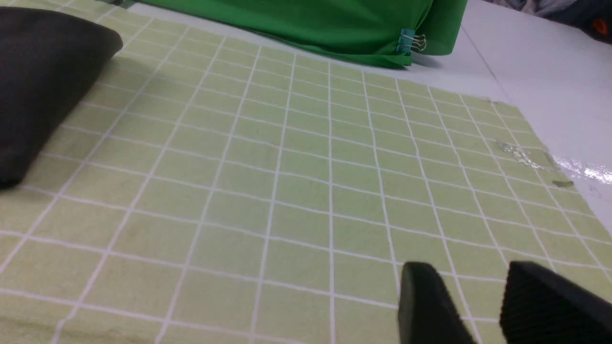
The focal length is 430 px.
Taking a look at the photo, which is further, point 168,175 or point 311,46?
point 311,46

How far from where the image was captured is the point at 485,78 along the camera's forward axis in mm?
602

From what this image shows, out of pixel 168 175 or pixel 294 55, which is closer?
pixel 168 175

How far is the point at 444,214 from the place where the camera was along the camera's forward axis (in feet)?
1.13

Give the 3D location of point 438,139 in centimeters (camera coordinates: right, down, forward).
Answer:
(12.4, -4.0, 43.6)

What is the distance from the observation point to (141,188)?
0.28m

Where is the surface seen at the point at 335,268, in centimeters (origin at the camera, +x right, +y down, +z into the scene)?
(1.3, 5.6, 27.3)

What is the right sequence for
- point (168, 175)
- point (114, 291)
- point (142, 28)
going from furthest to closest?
1. point (142, 28)
2. point (168, 175)
3. point (114, 291)

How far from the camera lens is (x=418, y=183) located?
1.208 ft

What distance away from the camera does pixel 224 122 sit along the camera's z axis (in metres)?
0.36

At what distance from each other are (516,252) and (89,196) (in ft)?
0.99

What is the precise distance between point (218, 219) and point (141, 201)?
0.05 m

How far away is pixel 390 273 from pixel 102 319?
0.17 m

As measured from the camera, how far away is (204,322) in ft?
0.73

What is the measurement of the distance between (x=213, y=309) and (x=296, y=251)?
0.221ft

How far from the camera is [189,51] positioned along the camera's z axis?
441mm

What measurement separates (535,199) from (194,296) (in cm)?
31.3

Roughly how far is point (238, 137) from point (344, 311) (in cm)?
17.1

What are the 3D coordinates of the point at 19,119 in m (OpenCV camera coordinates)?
(-0.191, -0.039, 0.281)

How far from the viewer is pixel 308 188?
0.33m

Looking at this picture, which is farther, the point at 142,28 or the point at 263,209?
the point at 142,28

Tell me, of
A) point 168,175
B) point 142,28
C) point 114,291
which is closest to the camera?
point 114,291

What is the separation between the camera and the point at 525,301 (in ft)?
0.32
